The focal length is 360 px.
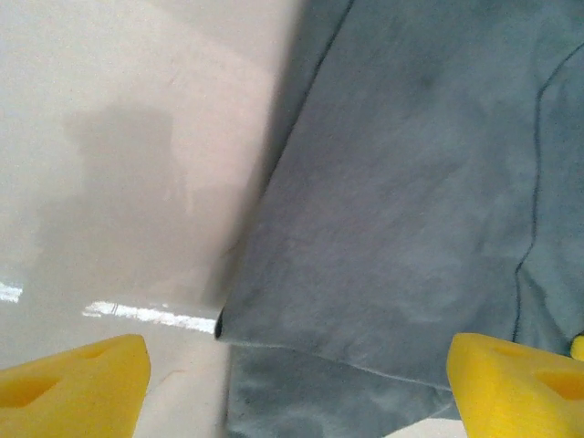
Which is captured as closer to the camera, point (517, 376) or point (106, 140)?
point (517, 376)

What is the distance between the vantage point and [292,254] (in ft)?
0.514

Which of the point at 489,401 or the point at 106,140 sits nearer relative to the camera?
the point at 489,401

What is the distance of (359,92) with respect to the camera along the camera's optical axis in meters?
0.154

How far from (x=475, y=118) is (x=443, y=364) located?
5.27 inches

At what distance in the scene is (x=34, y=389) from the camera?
0.240 ft

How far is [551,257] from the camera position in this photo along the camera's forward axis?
0.761ft

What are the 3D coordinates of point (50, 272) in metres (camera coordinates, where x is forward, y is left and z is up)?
(0.121, 0.082, -0.018)

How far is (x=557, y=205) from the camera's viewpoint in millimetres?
225

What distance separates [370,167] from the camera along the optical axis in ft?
0.538

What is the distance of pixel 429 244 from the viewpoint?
7.40 inches

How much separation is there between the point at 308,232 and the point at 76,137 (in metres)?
0.094

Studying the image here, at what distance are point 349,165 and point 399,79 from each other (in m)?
0.045

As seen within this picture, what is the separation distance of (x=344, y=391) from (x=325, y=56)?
160 mm

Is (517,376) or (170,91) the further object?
(170,91)

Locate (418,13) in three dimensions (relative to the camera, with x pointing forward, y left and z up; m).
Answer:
(0.158, -0.056, 0.091)

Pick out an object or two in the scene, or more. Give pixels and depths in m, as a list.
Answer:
- cloth (411, 182): 0.175 m

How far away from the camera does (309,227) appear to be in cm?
15.8
